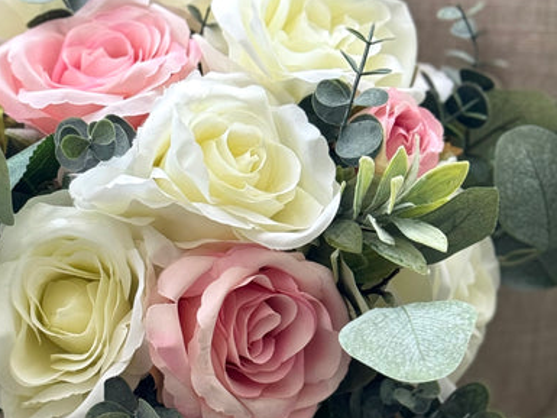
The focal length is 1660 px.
camera-to-eucalyptus leaf at (411,339) distance (centimeters) ... 71
point-to-point distance the pink rose at (93,61)–point (206,178) (centimeters) ... 11
sensor-to-cream colored flower at (219,169) distance (centimeters) ... 74
distant one of point (206,178), point (556,149) ... point (556,149)
viewer distance to the pink rose at (93,61) (centimeters) ... 80
point (307,15) distance from viewpoint (centimeters) ... 84
